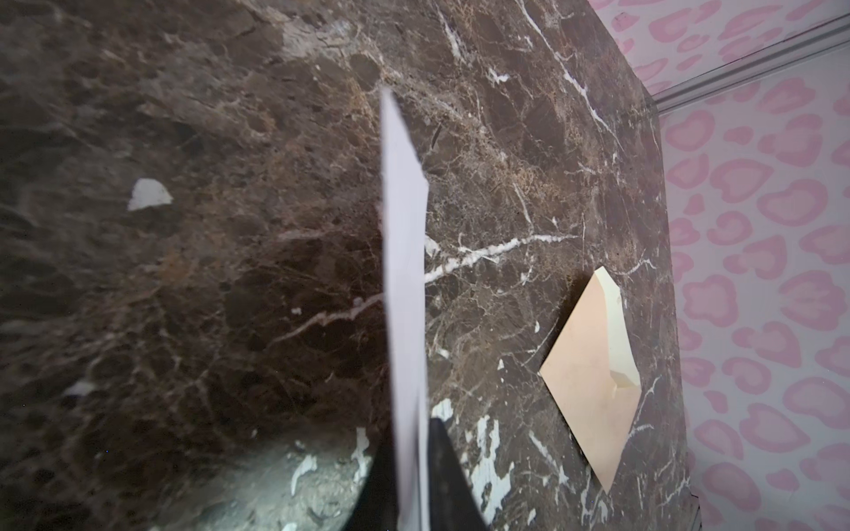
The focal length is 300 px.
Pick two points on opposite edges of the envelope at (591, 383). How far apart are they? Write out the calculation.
Actual size ≈ 16.8 cm
Edge pixels: (574, 308), (613, 480)
Size in the image = √((613 - 574)² + (480 - 308)²) = 176 px
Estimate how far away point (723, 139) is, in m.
0.551
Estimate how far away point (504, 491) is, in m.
0.187
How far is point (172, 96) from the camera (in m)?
0.094
